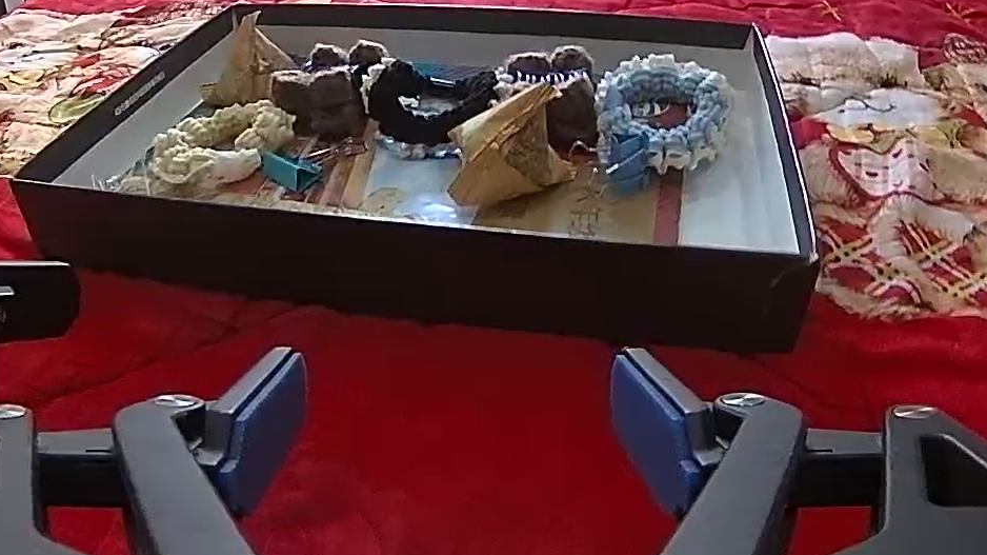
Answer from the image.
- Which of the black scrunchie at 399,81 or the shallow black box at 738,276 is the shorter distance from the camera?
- That's the shallow black box.
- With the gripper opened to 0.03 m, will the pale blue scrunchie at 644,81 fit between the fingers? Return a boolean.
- False
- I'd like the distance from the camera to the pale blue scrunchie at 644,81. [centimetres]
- Looks like 35.7 cm.
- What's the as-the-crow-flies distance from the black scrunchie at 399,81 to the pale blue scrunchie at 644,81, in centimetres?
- My estimate is 11.6 cm.
